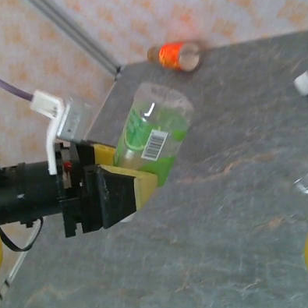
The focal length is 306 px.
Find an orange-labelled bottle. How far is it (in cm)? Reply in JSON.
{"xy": [174, 55], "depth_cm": 64.8}
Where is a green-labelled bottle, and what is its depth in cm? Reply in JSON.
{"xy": [153, 130], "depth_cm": 30.1}
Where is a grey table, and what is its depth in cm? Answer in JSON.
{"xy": [227, 205], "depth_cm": 44.7}
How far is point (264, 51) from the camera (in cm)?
56.6
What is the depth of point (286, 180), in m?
0.41
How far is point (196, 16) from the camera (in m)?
0.63
